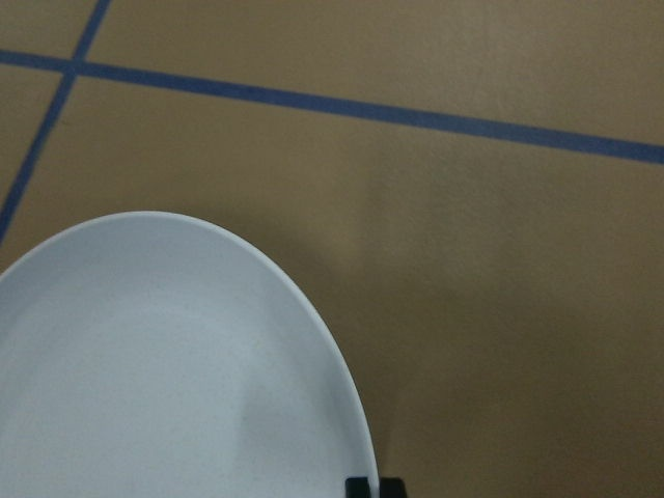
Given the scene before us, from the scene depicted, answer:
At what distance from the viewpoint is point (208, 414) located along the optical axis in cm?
20.7

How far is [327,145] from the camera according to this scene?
0.842ft

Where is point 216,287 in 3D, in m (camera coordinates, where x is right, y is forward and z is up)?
(-0.050, 0.207, -0.017)

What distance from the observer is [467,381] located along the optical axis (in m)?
0.212

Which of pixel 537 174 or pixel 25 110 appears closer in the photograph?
pixel 537 174

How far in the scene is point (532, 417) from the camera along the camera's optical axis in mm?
206

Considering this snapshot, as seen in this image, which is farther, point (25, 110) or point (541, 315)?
point (25, 110)

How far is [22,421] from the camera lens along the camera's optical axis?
22.0 cm

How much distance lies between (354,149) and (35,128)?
7.51 inches

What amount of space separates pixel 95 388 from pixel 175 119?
14.9 centimetres

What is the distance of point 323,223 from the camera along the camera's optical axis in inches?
9.58

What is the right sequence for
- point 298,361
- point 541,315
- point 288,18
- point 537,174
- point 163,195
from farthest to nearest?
point 288,18 > point 163,195 > point 537,174 > point 541,315 > point 298,361

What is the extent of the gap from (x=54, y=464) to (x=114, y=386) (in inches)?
1.71

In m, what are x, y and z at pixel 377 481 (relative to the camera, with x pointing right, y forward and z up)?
(0.014, 0.150, -0.073)

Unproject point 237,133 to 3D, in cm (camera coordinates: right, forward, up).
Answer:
(-5.3, 26.5, 6.3)

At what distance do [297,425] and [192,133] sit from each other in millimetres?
168

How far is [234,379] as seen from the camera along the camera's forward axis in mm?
206

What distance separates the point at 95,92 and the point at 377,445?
0.826 ft

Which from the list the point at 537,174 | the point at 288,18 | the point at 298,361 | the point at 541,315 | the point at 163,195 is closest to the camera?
the point at 298,361

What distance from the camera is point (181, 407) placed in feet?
0.688

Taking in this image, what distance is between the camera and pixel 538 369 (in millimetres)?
211

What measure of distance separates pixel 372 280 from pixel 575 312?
0.303ft
